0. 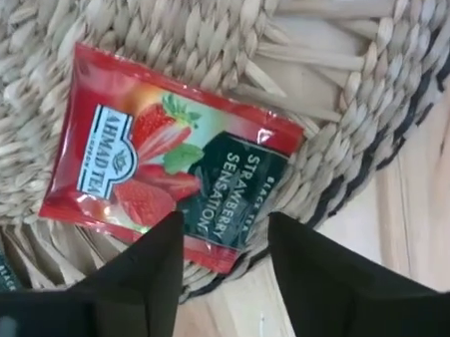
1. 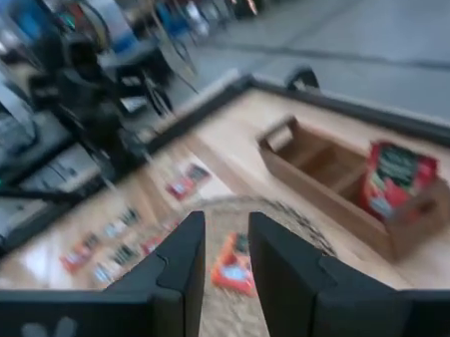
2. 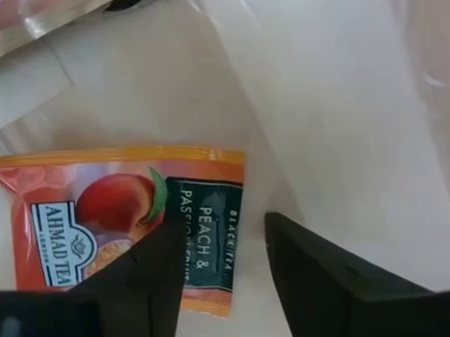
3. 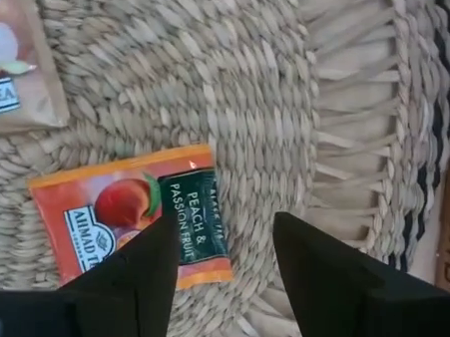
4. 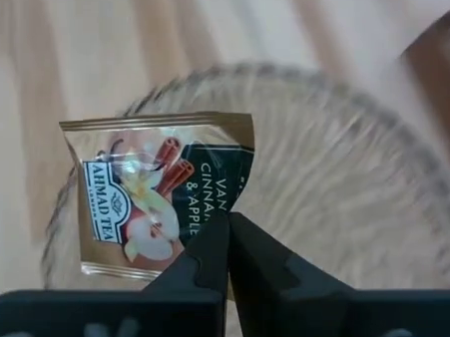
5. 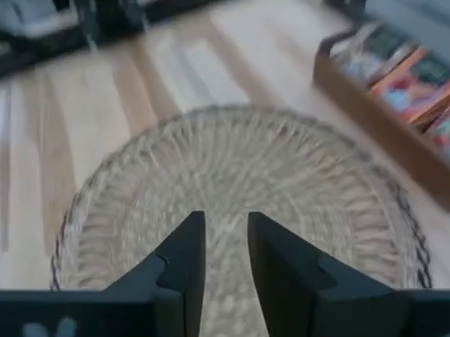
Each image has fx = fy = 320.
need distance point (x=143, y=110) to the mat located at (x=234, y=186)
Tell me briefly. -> Roughly 19.7 cm.
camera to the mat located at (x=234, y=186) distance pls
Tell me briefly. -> 37.5 cm or so.
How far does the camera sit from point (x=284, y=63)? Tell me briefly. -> Approximately 50.8 cm.
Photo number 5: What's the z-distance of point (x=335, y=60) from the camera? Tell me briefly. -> 42.8 cm, roughly.
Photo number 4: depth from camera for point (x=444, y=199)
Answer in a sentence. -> Its depth is about 31.1 cm.
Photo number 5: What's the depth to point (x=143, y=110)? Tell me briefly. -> Roughly 47.4 cm from the viewpoint.
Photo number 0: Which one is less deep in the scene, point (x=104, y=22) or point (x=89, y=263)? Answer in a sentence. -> That's point (x=104, y=22).
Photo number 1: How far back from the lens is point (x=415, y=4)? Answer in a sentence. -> I'd estimate 287.3 cm.
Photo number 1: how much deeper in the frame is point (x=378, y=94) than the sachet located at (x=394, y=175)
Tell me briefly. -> About 176.8 cm further away.
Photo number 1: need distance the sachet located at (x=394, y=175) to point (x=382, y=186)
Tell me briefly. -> ~1.9 cm
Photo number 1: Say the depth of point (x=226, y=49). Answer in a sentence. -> I'd estimate 426.6 cm.
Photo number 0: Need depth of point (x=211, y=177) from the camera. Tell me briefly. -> Looks like 11.1 cm.
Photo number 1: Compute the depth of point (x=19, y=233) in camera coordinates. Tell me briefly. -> Estimated at 70.5 cm.
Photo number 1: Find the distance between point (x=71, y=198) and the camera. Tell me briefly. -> Maybe 71.0 cm.
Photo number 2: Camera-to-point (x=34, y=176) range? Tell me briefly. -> About 8.1 cm from the camera.
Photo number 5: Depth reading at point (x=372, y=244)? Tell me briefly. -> Looks like 32.1 cm.
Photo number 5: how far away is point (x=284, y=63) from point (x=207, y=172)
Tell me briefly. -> Around 23.3 cm.
